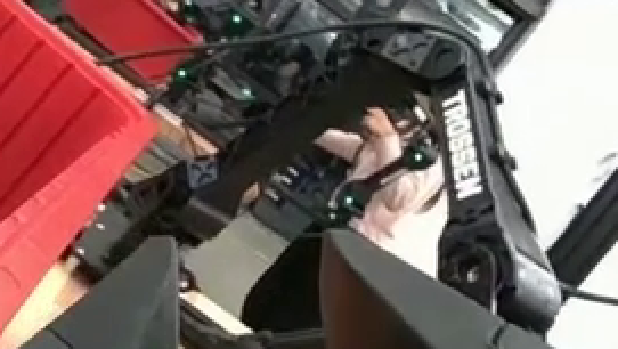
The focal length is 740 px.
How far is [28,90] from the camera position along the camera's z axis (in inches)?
24.05

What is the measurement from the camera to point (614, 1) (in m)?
4.142

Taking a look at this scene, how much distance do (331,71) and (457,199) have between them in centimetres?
20.6

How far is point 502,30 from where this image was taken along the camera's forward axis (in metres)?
4.292

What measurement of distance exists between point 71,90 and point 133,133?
4.64 inches

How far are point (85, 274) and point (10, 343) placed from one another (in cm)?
20.9

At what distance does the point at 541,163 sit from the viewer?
4228 millimetres

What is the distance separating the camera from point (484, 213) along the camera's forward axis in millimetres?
530

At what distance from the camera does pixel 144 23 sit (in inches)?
93.35

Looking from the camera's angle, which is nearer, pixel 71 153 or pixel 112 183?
pixel 112 183

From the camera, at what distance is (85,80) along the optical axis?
61.2cm

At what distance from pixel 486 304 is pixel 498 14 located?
13.218ft

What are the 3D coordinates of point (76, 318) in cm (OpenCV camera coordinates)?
(-2.4, 1.5, 7.4)

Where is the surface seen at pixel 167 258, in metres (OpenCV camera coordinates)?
(-0.018, 0.011, 0.092)

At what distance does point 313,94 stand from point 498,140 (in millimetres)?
193

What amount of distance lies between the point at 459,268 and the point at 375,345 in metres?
0.440

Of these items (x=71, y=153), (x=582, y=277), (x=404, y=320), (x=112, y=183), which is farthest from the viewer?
(x=582, y=277)

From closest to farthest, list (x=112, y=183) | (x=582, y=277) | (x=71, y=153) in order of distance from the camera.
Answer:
(x=112, y=183) < (x=71, y=153) < (x=582, y=277)

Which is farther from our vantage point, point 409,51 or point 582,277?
point 582,277

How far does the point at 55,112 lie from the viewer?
61.7 cm

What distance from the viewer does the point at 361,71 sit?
676 millimetres

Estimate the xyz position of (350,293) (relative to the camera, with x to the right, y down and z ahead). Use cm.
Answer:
(0.5, 1.4, 9.3)
